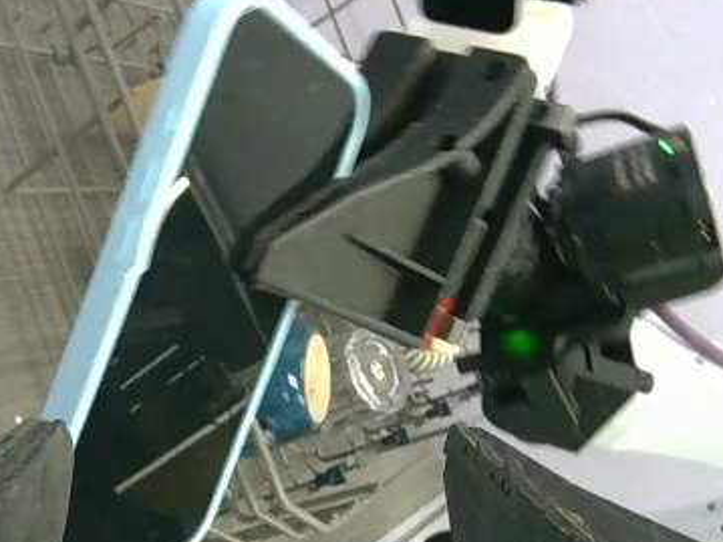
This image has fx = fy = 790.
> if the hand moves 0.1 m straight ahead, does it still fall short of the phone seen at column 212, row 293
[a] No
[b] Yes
a
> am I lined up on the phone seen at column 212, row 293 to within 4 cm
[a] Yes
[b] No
a
